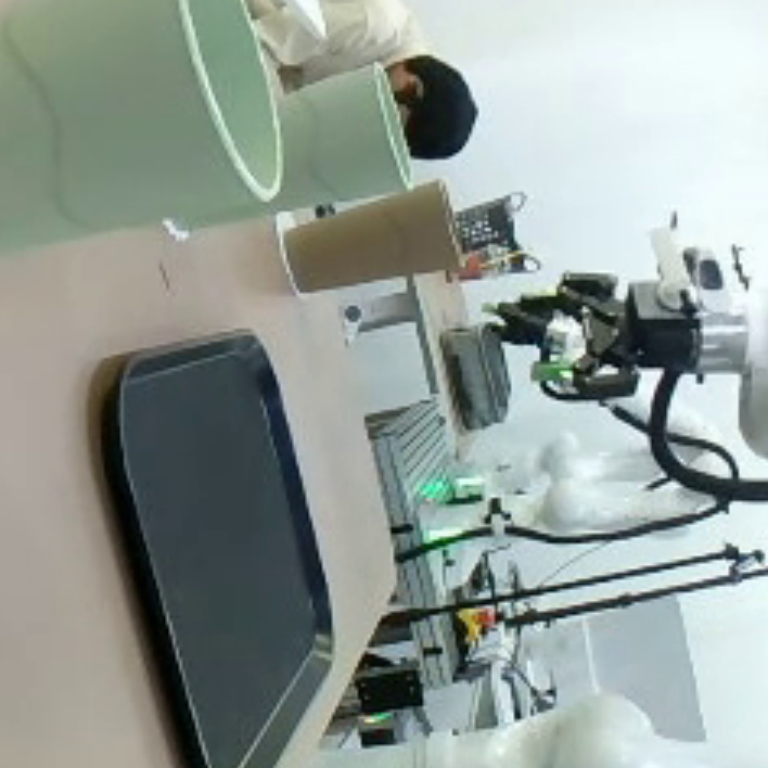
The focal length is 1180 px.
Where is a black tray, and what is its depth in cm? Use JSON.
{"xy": [222, 548], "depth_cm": 76.8}
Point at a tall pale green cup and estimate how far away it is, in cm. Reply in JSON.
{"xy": [105, 105], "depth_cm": 28.8}
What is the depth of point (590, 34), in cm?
327.4
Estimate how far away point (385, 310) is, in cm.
285.4
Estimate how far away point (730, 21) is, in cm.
322.2
